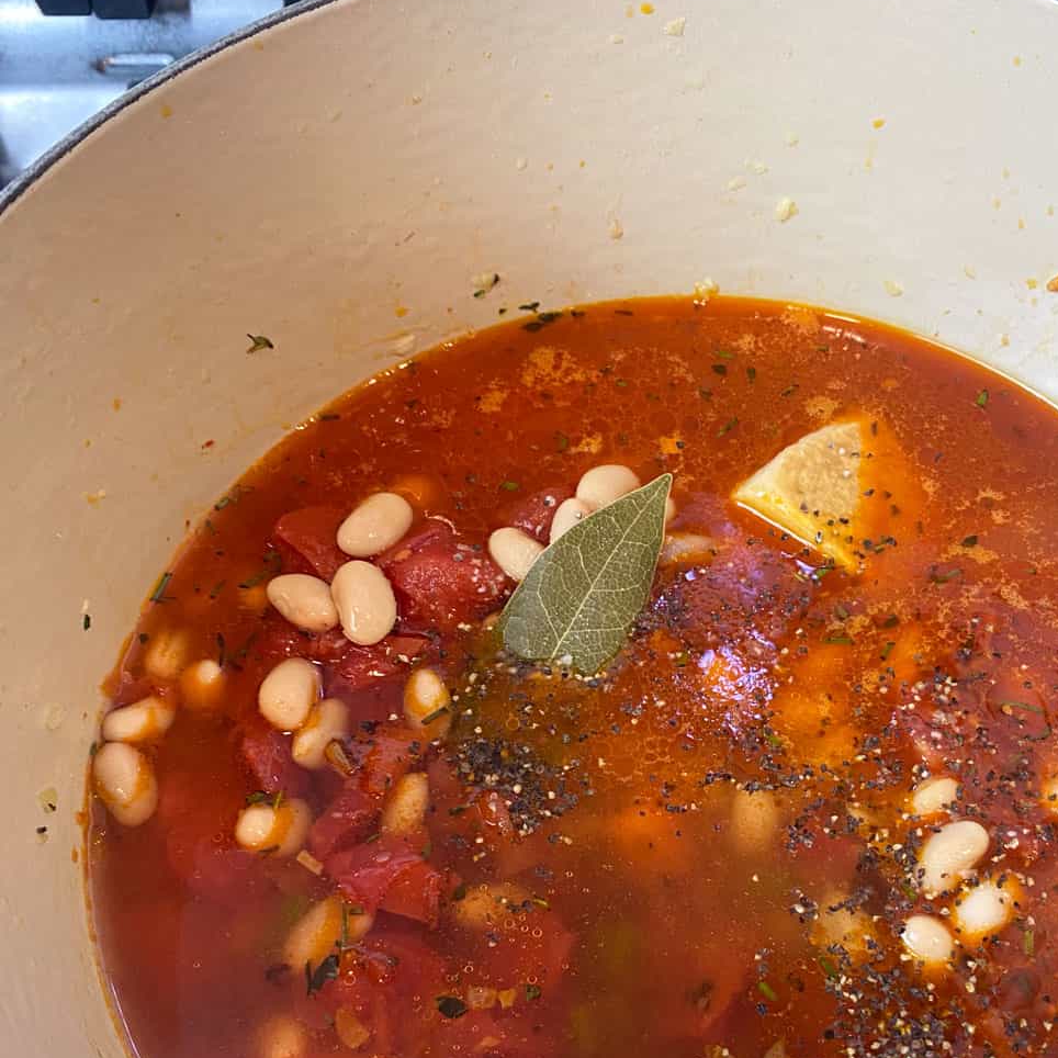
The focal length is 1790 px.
Query: From the camera, how far is the bay leaf at column 591, row 584?
Result: Around 34.8 cm
Query: At what distance from the camera does the spot at column 776, row 485 appear?
Result: Around 36.7 cm
Query: At what distance from the camera does the spot at column 895, row 628 appear?
Result: Around 35.7 cm
Query: Using depth, how far is the bay leaf at column 591, row 584 from the spot at column 485, row 14?
Result: Around 10.9 cm
